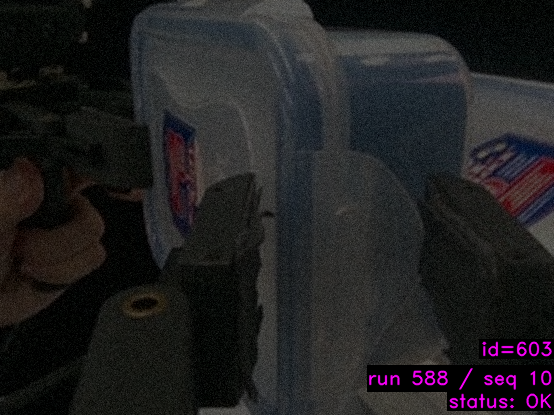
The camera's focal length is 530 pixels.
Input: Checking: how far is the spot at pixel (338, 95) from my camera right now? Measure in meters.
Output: 0.092
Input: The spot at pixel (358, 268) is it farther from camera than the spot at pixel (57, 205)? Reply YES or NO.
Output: NO
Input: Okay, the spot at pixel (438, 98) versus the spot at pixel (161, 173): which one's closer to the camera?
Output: spot at pixel (438, 98)
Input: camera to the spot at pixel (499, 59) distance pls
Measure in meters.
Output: 1.434
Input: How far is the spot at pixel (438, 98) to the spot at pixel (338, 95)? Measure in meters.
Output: 0.026
